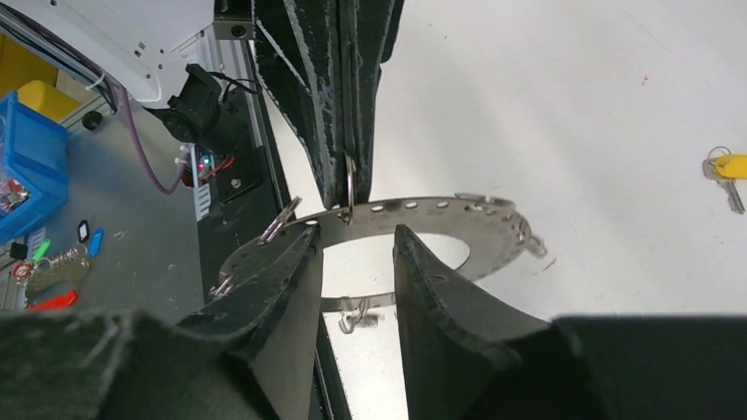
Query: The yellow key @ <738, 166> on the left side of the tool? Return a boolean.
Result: false
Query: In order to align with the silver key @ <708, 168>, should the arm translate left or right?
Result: right
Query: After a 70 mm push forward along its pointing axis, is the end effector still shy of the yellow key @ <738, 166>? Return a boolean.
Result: true
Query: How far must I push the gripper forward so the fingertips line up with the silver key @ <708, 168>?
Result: 0.169 m
